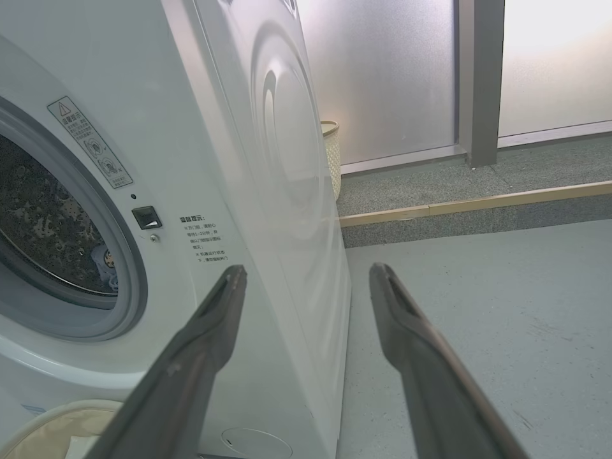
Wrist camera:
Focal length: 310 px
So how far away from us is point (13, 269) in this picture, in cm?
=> 46.9 cm.
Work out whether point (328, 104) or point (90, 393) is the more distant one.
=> Point (328, 104).
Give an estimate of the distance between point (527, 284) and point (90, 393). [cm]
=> 91.3 cm.
